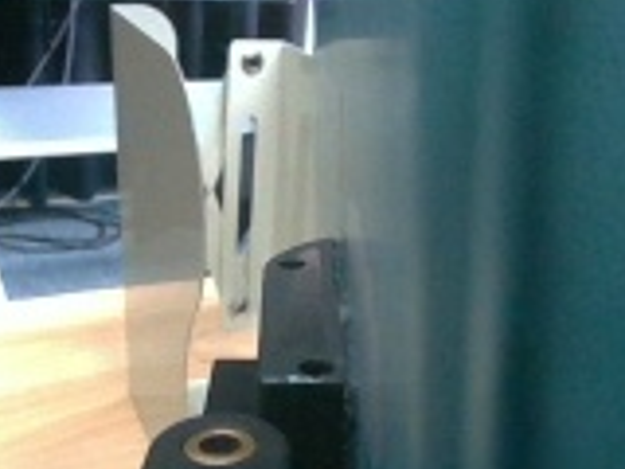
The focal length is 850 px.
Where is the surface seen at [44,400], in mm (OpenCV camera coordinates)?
(-119, 74, 371)

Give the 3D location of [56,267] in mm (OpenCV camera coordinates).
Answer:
(-570, 75, 1882)

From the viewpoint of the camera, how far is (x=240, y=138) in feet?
1.195

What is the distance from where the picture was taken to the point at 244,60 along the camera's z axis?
0.351m

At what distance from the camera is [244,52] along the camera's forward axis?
350mm

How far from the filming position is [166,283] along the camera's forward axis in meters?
0.295

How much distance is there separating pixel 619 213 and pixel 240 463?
0.157 feet

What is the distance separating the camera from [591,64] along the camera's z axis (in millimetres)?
40

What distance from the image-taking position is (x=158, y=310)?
31.2cm

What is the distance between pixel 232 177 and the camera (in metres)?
0.370

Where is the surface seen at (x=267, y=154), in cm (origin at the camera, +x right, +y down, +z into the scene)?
(-2.0, -3.4, 37.1)

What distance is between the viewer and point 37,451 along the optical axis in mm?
338

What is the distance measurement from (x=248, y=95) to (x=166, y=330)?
0.110 meters

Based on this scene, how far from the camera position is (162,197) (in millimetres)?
285
